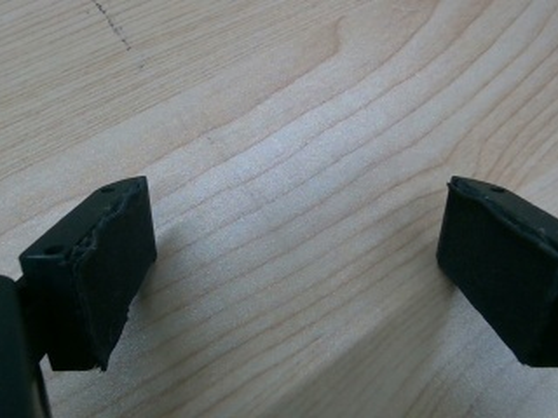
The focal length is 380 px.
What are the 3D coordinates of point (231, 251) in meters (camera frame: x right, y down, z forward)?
(-0.013, 0.011, 0.100)

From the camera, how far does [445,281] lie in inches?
3.88

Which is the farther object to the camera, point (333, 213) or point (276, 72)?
point (276, 72)

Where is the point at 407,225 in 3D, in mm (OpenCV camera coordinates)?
(35, 5, 105)

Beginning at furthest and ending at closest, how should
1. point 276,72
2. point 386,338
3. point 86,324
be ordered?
point 276,72
point 386,338
point 86,324

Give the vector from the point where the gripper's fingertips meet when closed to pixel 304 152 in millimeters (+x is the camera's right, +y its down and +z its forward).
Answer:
(-1, -23, 0)

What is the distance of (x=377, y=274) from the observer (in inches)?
3.88

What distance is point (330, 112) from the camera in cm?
12.0

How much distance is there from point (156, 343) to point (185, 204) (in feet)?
0.122

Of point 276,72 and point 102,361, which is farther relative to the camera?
point 276,72

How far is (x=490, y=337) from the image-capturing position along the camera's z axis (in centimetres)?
9.3

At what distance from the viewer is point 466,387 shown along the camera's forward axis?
8.8cm

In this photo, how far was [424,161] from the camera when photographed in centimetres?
11.4

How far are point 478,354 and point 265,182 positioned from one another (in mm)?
69

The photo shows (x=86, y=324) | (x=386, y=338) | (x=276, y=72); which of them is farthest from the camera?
(x=276, y=72)

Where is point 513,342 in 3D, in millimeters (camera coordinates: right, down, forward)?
(41, 24, 67)

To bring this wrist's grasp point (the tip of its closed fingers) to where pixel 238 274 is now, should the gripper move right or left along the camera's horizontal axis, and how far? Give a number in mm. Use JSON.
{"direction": "left", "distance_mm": 19}

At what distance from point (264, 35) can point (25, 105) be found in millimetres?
82

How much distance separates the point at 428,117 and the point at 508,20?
59 millimetres

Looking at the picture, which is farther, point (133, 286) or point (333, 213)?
point (333, 213)

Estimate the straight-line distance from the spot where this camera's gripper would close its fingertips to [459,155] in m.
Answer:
0.052

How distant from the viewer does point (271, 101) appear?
120mm

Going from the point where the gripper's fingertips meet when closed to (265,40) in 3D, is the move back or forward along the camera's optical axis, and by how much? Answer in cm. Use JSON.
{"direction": "forward", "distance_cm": 1.9}

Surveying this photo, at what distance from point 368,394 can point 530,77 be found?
11.7 cm

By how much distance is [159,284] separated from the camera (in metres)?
0.095

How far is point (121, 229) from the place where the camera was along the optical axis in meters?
0.071

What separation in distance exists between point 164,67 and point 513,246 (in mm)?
112
